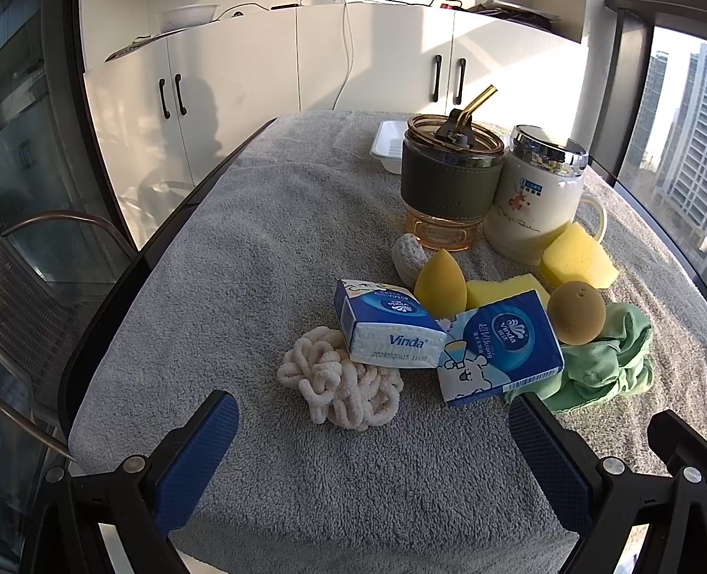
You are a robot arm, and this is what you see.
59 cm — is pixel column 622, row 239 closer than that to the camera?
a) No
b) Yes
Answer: b
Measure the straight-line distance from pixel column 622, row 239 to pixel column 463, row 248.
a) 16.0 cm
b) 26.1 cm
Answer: b
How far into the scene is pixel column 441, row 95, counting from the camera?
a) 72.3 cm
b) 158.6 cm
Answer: a
